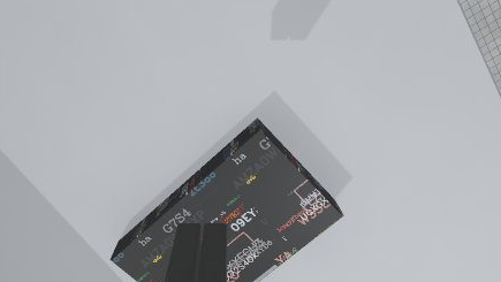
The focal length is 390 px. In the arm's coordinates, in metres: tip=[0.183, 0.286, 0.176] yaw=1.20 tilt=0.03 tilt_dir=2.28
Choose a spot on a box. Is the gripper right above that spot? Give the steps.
Box: pixel (242, 200)
Spot straight below the gripper: (210, 153)
Gap right in the picture ≈ 0.017 m
Gap up in the picture ≈ -0.020 m
Picture right, in the arm's axes = (cos(yaw), sin(yaw)) = (cos(1.20), sin(1.20)) = (0.362, 0.932)
Picture up, in the arm's axes = (-sin(yaw), cos(yaw)) = (-0.932, 0.362)
Move = gap right * picture right + gap up * picture up = 0.017 * (0.362, 0.932) + (-0.020) * (-0.932, 0.362) = (0.025, 0.009) m
Goal = tip + move = (0.183, 0.286) + (0.025, 0.009) = (0.208, 0.295) m
Distance to move = sqrt(0.025^2 + 0.009^2) = 0.027 m
Lined up (within 0.02 m)? 0.027 >= 0.02, so no
